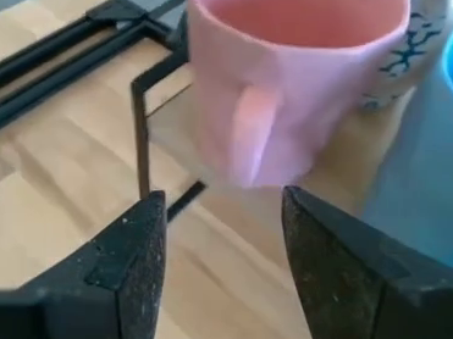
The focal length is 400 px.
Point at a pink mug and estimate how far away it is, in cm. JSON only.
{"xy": [299, 60], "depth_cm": 13.7}
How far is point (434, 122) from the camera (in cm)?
13.5
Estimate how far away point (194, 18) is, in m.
0.159
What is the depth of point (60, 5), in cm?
56.4
